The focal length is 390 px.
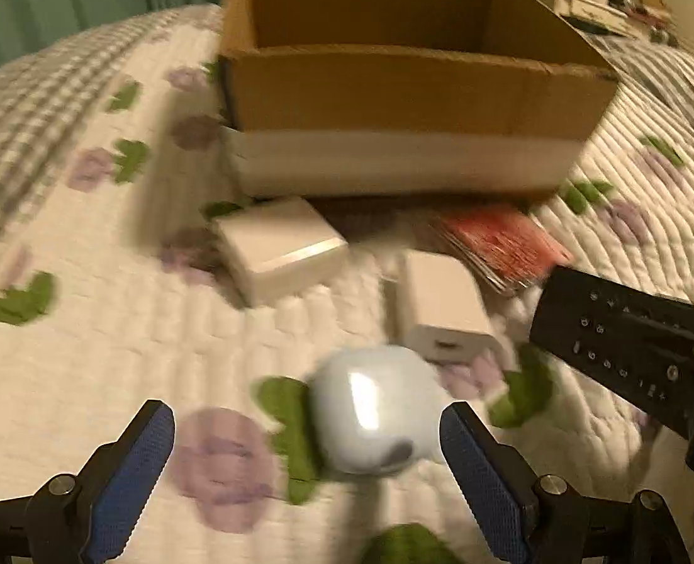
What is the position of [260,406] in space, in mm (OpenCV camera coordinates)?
(-33, 48, 142)

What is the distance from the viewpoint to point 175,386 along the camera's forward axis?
142mm

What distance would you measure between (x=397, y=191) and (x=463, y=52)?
0.22m

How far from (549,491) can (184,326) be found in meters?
0.15

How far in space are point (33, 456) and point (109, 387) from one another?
0.04m

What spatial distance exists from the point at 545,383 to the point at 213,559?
15.8 centimetres

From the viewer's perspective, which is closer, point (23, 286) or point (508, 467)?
point (508, 467)

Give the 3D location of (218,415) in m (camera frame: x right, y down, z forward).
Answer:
(-0.049, 0.051, 0.136)

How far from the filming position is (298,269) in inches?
7.05

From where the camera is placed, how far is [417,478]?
5.19 inches

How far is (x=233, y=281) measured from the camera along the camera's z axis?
18.6cm

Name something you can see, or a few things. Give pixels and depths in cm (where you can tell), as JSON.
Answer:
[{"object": "white box", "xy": [279, 248], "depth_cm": 17.8}, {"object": "black remote", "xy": [654, 337]}, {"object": "pale blue earbud case", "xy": [374, 418], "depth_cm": 12.5}, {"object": "floral quilt", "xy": [68, 374], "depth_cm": 12.4}, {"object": "white charger", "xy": [446, 311], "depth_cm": 16.5}, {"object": "open cardboard box", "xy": [401, 84], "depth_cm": 15.0}]

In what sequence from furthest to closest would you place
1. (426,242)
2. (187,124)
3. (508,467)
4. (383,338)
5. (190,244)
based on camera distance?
(187,124)
(426,242)
(190,244)
(383,338)
(508,467)

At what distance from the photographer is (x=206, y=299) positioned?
176 mm

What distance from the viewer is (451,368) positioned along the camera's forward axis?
16.6cm

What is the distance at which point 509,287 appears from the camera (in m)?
0.18

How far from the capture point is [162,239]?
195 mm

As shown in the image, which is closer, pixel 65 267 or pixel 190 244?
pixel 65 267
